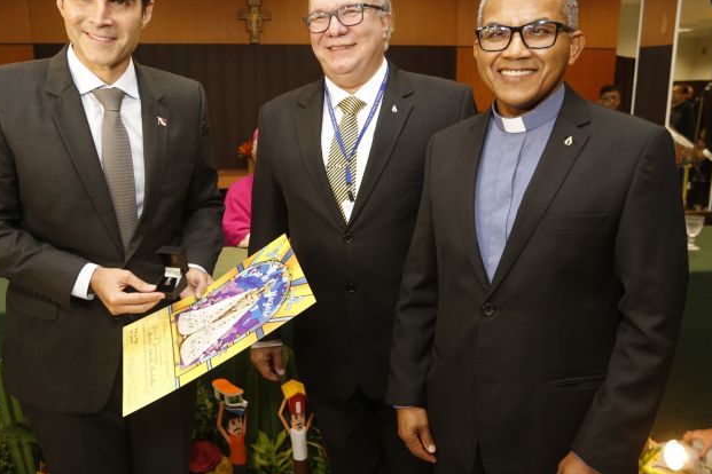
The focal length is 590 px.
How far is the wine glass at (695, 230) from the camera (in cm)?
276.2
